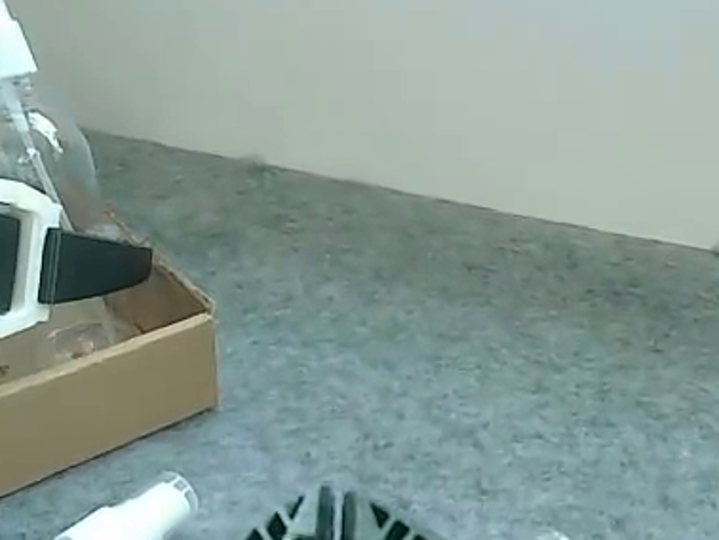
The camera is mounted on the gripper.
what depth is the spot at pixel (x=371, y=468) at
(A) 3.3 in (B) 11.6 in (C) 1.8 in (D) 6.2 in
(B)
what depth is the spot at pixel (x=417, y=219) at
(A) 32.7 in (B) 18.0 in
(B)
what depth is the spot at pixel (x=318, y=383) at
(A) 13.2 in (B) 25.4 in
(A)
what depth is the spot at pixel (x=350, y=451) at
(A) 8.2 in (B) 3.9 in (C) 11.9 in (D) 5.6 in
(C)
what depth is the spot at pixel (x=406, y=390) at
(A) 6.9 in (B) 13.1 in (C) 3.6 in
(B)
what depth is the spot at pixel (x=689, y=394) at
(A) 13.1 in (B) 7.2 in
(A)
